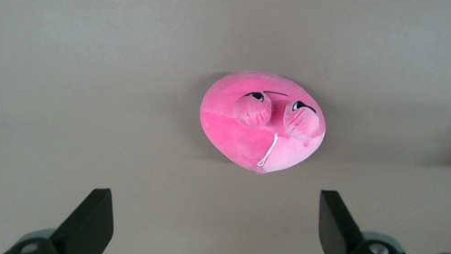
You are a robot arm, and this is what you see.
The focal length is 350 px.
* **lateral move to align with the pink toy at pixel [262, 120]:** 0.04 m right
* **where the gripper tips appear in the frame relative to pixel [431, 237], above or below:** above
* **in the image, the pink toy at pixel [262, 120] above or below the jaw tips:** above
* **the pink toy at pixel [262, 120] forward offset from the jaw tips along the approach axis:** 0.26 m
